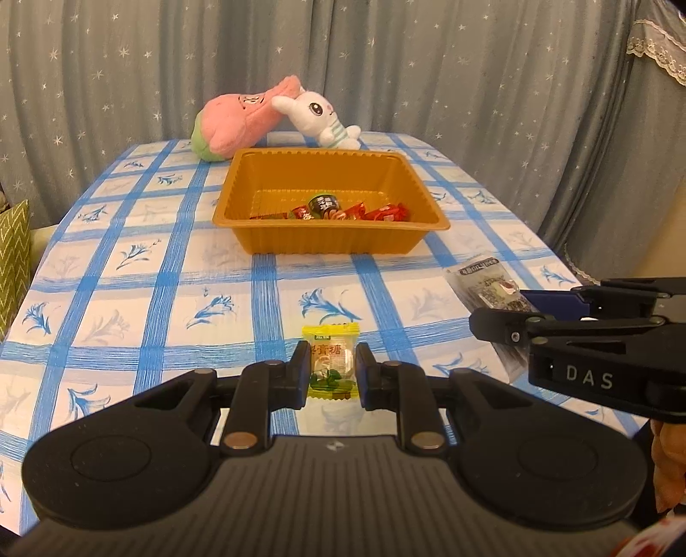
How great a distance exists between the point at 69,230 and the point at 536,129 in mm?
1375

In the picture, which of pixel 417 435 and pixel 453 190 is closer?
pixel 417 435

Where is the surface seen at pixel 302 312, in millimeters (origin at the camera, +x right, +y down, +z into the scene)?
(-33, 42, 320)

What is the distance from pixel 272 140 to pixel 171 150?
9.57 inches

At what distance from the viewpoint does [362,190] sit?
0.515 meters

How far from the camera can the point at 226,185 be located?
0.374m

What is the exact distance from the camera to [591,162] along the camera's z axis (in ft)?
3.296

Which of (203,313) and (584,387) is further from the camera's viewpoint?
(203,313)

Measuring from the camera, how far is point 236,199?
383mm

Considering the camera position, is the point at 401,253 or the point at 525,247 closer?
the point at 401,253

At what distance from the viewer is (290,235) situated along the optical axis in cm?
35.3

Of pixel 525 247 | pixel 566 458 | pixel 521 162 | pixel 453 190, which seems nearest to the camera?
pixel 566 458

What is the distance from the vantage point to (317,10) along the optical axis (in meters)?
0.587

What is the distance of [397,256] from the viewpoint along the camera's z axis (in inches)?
15.87

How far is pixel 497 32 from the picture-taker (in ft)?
2.275

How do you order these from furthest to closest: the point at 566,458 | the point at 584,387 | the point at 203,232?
the point at 203,232 > the point at 584,387 > the point at 566,458

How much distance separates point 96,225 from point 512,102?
1.241 metres

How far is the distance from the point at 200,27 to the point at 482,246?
79.8 cm

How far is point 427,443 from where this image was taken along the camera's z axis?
2.28 inches

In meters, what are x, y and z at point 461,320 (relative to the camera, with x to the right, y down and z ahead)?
(0.139, 0.054, 0.328)

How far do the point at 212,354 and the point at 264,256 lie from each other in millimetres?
146

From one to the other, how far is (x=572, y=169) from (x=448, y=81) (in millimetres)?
724

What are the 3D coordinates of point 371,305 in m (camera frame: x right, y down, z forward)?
(0.039, 0.036, 0.336)
